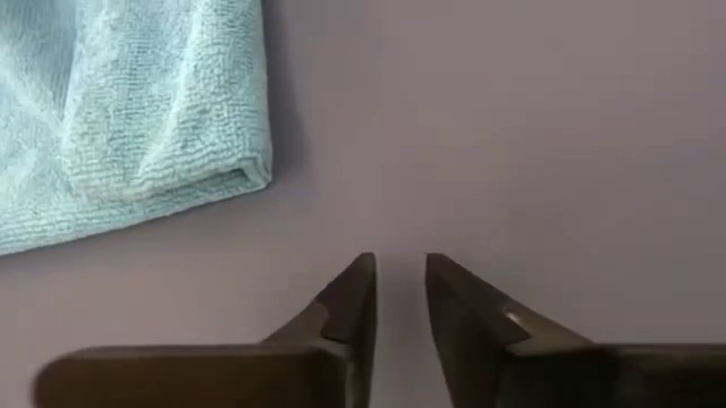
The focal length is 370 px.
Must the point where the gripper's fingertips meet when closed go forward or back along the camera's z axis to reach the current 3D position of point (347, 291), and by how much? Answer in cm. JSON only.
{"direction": "back", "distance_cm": 3.1}

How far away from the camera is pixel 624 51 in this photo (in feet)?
0.41

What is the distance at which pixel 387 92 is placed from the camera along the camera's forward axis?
139mm

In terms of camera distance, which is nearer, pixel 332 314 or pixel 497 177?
pixel 332 314

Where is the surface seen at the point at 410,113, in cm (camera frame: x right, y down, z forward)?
(1.6, -3.5, 13.5)

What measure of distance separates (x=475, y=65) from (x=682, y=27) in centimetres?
6.7

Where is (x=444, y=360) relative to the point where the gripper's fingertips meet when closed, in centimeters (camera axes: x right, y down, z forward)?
(0.8, 1.7, -2.3)

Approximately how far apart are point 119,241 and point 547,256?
164 mm

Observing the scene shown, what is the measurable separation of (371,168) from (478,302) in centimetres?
7.3

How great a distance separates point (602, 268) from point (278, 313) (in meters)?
0.11

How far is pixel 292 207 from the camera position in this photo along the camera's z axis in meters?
0.14

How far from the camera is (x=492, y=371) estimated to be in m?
0.06

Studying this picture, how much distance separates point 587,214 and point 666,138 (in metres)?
0.04

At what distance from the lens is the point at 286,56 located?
153 mm

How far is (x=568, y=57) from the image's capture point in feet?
0.42

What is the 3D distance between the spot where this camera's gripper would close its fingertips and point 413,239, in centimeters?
1.9

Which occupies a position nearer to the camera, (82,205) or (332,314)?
(332,314)

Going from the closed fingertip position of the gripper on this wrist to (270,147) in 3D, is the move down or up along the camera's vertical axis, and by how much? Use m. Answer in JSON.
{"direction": "up", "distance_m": 0.040}

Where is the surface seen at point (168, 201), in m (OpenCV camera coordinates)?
(-0.071, -0.002, 0.132)

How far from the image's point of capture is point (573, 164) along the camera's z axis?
0.12 metres

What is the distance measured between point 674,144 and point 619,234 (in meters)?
0.03

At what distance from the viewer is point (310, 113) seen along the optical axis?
14.5 cm

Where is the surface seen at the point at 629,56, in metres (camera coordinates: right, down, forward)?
(0.089, -0.051, 0.123)

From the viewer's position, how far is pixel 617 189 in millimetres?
114
